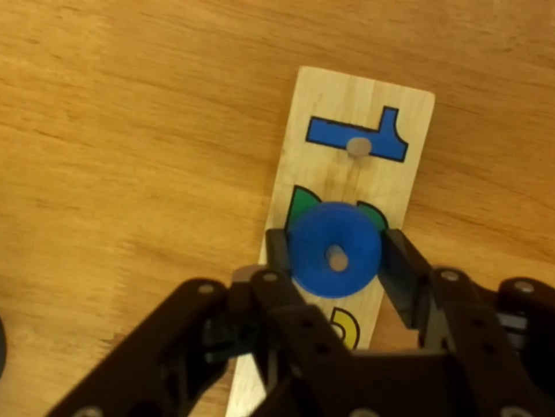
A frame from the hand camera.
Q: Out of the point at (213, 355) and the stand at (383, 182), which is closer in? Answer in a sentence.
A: Between the point at (213, 355) and the stand at (383, 182), the one more in the foreground is the point at (213, 355).
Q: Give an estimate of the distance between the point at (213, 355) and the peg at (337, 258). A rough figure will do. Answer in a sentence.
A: As the crow flies, the point at (213, 355) to the peg at (337, 258) is 7 cm.
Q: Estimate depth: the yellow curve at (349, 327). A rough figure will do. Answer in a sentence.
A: The photo places the yellow curve at (349, 327) at a depth of 19 cm.
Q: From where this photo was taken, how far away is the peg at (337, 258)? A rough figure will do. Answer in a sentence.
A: The peg at (337, 258) appears at a camera distance of 16 cm.
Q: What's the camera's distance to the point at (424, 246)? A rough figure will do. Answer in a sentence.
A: The point at (424, 246) has a depth from the camera of 19 cm.
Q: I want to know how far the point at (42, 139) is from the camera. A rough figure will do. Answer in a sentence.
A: In this image, the depth of the point at (42, 139) is roughly 18 cm.
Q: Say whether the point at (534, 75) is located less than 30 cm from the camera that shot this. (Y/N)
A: Y
